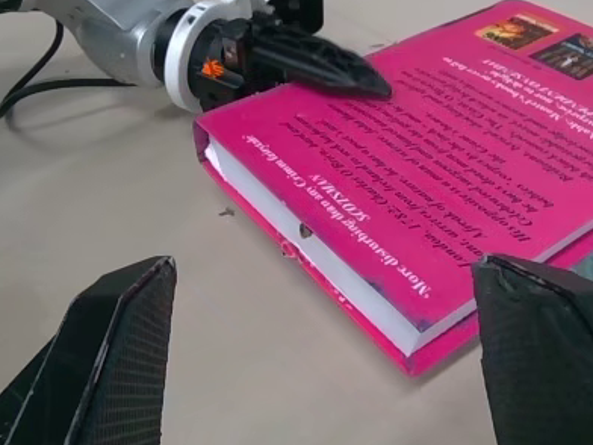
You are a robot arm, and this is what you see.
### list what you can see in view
pink book, another robot arm's gripper, black cable, table, gripper fingers

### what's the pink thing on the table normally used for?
reading

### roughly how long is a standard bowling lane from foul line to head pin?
about 18 m (60 ft)

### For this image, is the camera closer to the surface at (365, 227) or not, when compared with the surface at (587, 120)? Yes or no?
yes

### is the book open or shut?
The book is shut.

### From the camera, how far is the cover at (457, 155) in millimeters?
approx. 273 mm

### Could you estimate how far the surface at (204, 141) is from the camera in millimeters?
approx. 301 mm

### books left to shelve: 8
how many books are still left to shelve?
There are 8 books left to shelve.

